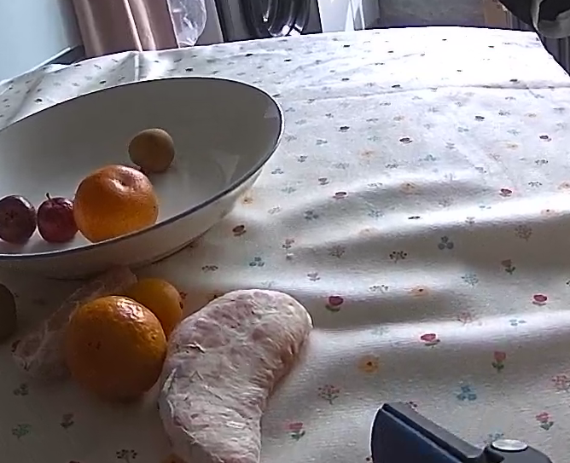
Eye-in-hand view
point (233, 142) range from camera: 0.37 m
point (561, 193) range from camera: 0.32 m
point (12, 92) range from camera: 0.60 m
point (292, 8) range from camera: 2.10 m
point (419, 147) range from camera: 0.38 m
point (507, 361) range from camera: 0.23 m
